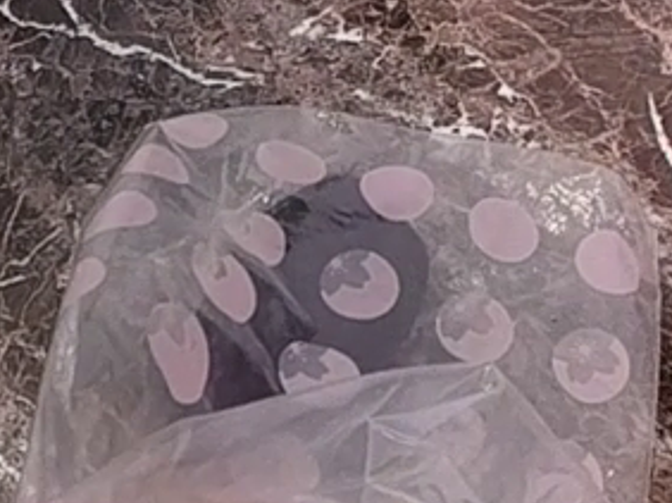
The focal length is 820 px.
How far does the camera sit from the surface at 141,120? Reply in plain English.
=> About 45.0 centimeters.
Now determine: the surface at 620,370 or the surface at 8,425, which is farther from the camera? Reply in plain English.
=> That's the surface at 8,425.
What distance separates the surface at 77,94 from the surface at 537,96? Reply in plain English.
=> The distance is about 27.5 centimeters.
